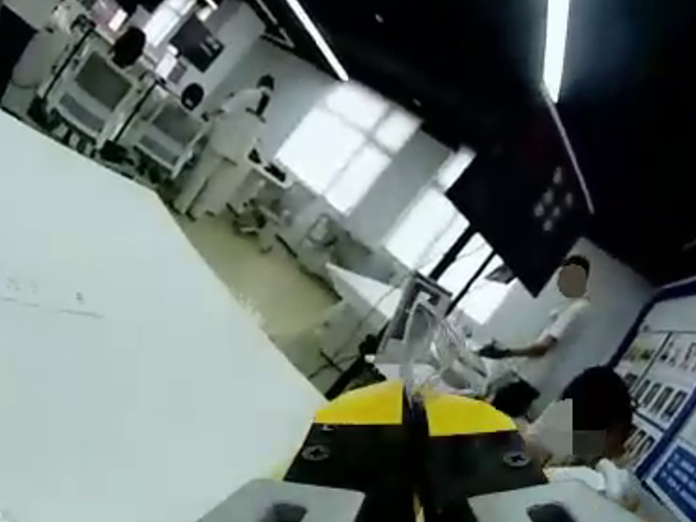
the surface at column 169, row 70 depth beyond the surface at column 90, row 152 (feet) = 3
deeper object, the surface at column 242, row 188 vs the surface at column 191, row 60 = surface at column 242, row 188
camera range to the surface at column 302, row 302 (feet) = 13
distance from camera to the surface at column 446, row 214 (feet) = 16
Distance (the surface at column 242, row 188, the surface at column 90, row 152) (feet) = 8
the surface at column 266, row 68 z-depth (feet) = 20
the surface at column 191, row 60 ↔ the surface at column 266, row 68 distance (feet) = 10
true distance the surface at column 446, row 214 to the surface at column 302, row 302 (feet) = 7
